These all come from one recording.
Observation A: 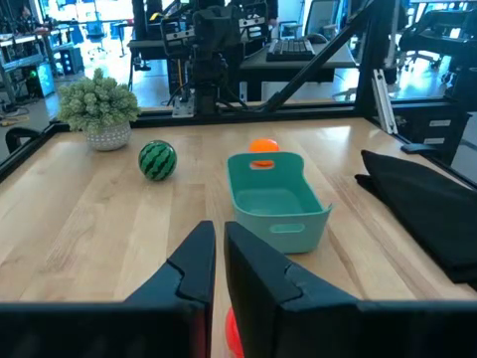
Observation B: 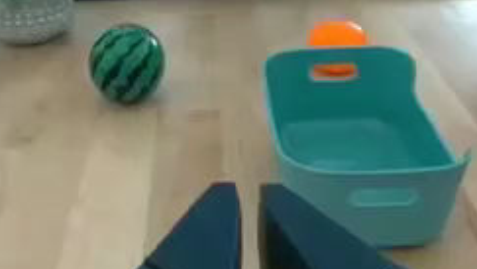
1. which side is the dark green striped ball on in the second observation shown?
Left.
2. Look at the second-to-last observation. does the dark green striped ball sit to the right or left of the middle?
Left.
